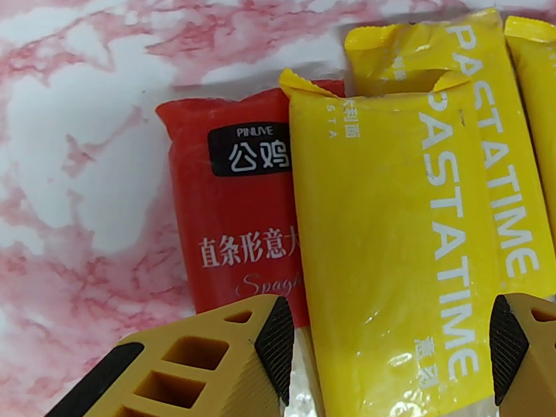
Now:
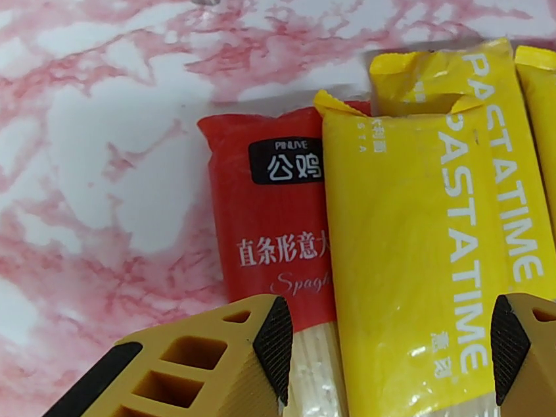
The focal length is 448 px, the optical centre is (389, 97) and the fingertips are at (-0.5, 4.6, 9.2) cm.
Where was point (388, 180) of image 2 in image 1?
[363, 168]
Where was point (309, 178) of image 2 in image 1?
[276, 168]
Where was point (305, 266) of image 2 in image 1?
[273, 267]
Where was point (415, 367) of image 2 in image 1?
[397, 377]
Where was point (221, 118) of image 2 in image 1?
[180, 103]
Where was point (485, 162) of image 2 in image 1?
[473, 145]
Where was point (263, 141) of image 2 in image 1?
[223, 128]
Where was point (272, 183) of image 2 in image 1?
[234, 175]
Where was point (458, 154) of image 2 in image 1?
[442, 137]
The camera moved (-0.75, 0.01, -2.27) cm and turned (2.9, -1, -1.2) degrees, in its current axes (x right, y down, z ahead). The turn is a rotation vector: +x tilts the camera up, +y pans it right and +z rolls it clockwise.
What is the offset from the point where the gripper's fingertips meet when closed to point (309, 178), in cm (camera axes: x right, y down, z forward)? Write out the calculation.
In image 1: (276, 168)
Lens distortion: small, but the parallax is too slight for a reliable depth
Depth by eye ≈ 19.4 cm
Right of the camera = (x - centre x) × depth / focal length = (309 - 389) × 19.4 / 448 = -3.5 cm
Down from the camera = (y - centre y) × depth / focal length = (178 - 97) × 19.4 / 448 = 3.5 cm
From the fingertips = (right, down, depth) - fingertips = (-3.5, 3.5, 19.4) - (-0.5, 4.6, 9.2) = (-3.0, -1.1, 10.2) cm
Is that point where the fingertips would close? no
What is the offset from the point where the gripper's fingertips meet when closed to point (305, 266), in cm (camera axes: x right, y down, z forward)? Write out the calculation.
In image 1: (273, 267)
Lens distortion: too large to triangulate
Depth by eye ≈ 17.8 cm
Right of the camera ≈ -3.6 cm
Down from the camera ≈ 7.2 cm
From the fingertips = (right, down, depth) - fingertips = (-3.6, 7.2, 17.8) - (-0.5, 4.6, 9.2) = (-3.1, 2.6, 8.6) cm
Is that point where the fingertips would close? no
